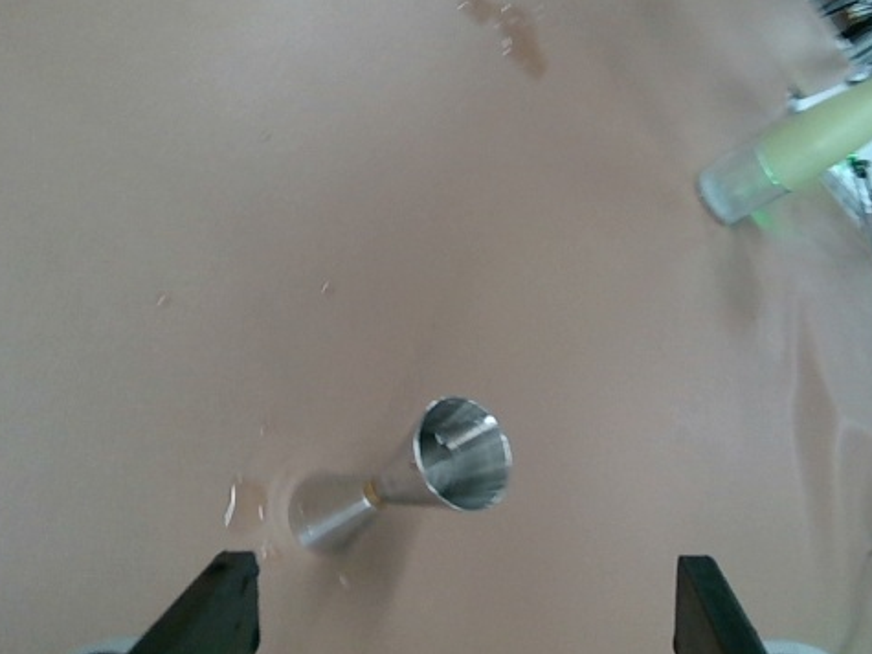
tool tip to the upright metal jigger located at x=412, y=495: 14 cm.
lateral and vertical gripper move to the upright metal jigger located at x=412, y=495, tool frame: Left by 3 cm and down by 3 cm.
